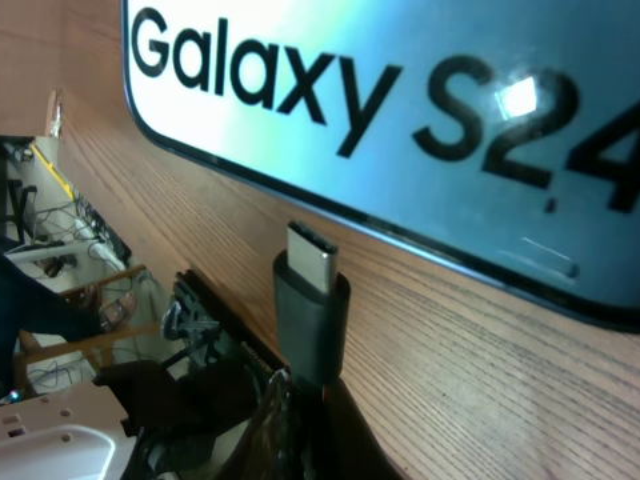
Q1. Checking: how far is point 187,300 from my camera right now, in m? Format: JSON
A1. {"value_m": 0.470}

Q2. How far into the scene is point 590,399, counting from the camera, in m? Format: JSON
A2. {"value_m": 0.259}

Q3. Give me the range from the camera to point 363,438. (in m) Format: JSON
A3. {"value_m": 0.066}

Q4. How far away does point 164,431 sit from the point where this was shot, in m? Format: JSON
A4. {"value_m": 0.301}

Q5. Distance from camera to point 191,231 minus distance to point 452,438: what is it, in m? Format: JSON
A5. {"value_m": 0.172}

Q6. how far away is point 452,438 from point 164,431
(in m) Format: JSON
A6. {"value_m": 0.208}

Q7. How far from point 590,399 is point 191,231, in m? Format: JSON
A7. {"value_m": 0.401}

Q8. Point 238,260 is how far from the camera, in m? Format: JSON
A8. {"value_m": 0.445}

